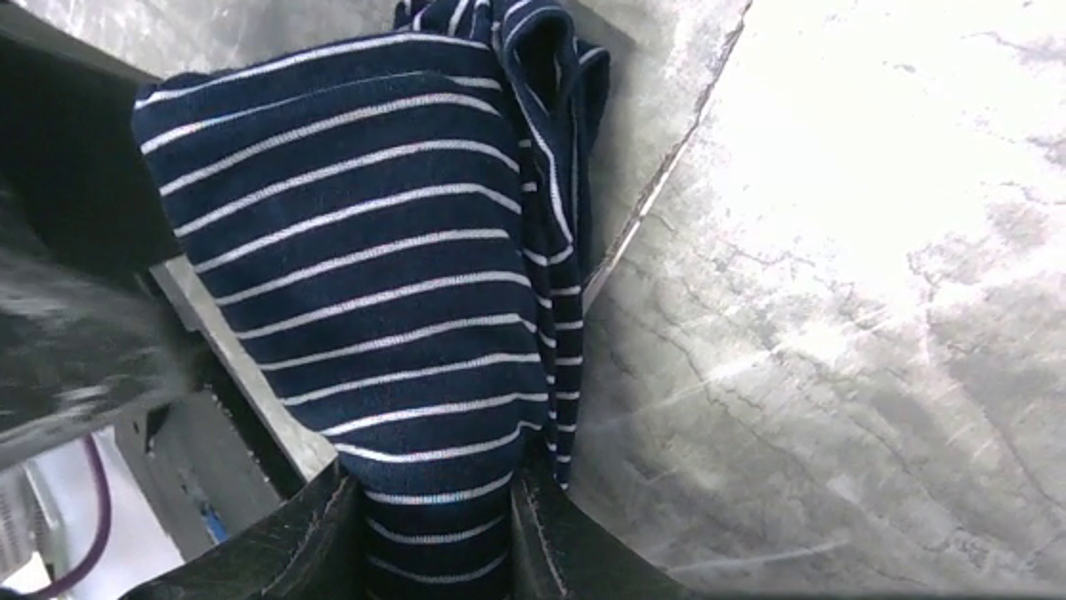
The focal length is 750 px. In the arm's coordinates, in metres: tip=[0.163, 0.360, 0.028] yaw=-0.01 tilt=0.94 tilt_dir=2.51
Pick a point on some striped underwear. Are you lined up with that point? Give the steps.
Striped underwear: pixel (375, 195)
Spot straight below the gripper: (509, 427)
Error right in the image: about 0.011 m, after correcting for the viewing angle (in raw pixels, the point is left of the landing spot)
Error up in the image: about 0.054 m
Image right, in the arm's axes = (cos(yaw), sin(yaw)) = (cos(-0.01), sin(-0.01)) = (1.000, -0.010)
Image up, in the arm's axes = (-sin(yaw), cos(yaw)) = (0.010, 1.000)
Move = error right * image right + error up * image up = 0.011 * (1.000, -0.010) + 0.054 * (0.010, 1.000) = (0.012, 0.054) m
Target = tip + move = (0.163, 0.360) + (0.012, 0.054) = (0.175, 0.414) m
Distance to move = sqrt(0.012^2 + 0.054^2) = 0.055 m
Lined up (within 0.02 m)? 0.055 >= 0.02, so no
